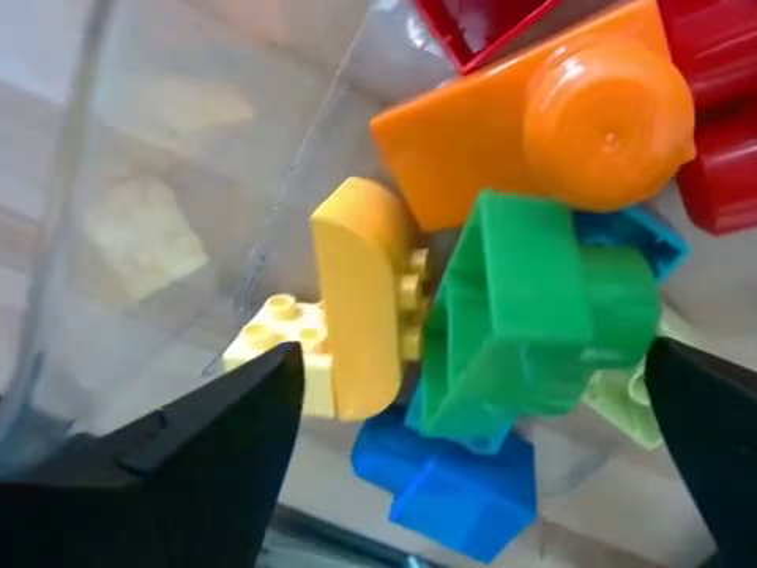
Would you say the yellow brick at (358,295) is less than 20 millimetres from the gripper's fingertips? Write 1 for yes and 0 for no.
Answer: 0
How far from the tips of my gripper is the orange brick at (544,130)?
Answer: 51 millimetres
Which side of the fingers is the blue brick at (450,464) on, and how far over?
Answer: 8 millimetres left
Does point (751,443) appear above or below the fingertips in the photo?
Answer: below
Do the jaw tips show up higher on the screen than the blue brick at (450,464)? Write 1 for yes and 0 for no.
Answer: 1
